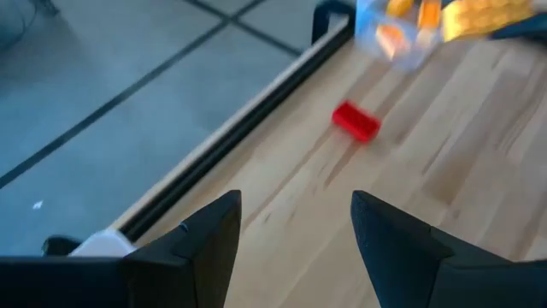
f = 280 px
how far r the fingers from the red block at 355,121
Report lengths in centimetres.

I estimate 30.6 centimetres.

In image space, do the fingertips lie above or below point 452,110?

The fingertips appear below point 452,110 in the picture.

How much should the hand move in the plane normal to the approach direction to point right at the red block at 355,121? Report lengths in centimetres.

It's 10.2 centimetres to the right and 3.1 centimetres down in the gripper's frame.

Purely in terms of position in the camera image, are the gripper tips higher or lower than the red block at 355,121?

In the camera image, the gripper tips appear lower than the red block at 355,121.

